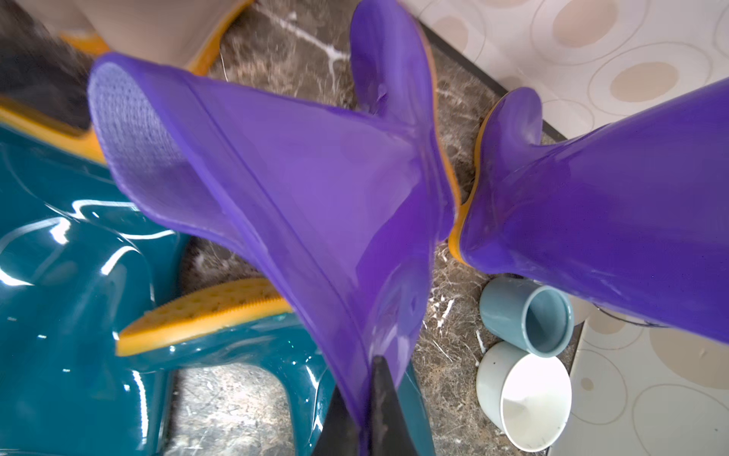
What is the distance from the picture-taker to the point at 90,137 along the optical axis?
0.623ft

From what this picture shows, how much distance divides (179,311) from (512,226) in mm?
294

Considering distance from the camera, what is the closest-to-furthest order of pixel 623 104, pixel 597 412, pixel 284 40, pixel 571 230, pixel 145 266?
pixel 571 230, pixel 145 266, pixel 284 40, pixel 623 104, pixel 597 412

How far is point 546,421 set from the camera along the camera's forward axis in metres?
0.324

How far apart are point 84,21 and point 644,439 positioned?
760 millimetres

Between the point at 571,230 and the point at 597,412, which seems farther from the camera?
the point at 597,412

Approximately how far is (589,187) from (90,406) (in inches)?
16.95

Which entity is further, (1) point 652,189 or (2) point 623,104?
(2) point 623,104

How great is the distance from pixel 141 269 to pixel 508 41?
491mm

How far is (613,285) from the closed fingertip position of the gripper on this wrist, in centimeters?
17.9

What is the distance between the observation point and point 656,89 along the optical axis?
31.9 centimetres

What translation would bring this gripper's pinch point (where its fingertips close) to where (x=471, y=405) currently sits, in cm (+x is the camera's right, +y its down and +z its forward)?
(14.5, 17.2, 24.4)

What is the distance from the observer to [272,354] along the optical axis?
22.2 centimetres

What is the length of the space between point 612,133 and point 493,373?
267 mm

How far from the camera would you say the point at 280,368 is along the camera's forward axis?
0.235 meters

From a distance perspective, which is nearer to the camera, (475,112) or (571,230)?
(571,230)

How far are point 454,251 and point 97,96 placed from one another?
12.97 inches

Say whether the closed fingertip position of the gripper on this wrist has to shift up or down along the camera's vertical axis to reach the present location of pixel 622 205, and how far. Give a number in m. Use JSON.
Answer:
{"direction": "up", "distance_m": 0.063}

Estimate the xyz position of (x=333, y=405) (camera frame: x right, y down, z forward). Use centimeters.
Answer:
(-0.8, 4.7, 7.1)

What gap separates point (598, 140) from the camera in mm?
204

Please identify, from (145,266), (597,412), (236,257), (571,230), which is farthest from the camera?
(597,412)

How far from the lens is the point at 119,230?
206 millimetres

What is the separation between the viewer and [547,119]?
41.7 centimetres

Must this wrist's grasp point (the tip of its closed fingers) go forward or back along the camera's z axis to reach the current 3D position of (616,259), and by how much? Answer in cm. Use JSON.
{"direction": "forward", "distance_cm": 7.0}

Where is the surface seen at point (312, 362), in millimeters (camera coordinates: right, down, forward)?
(-47, 117, 236)

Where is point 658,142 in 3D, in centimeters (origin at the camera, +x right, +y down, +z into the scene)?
(19.2, -5.1, 16.5)

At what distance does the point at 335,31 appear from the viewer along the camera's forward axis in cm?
31.0
